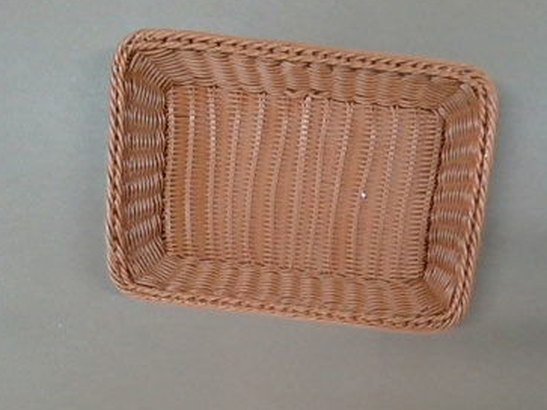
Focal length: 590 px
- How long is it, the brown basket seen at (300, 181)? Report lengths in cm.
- 34.5 cm
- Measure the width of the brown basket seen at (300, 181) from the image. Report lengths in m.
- 0.244 m
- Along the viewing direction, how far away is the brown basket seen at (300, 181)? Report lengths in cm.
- 58.9 cm
